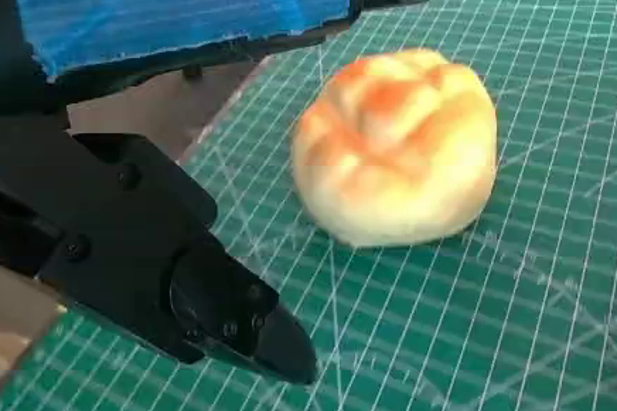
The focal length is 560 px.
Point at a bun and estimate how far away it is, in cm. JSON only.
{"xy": [395, 146], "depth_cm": 18.6}
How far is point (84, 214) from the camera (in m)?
0.077
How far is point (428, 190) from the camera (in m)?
0.181
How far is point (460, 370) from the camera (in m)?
0.169
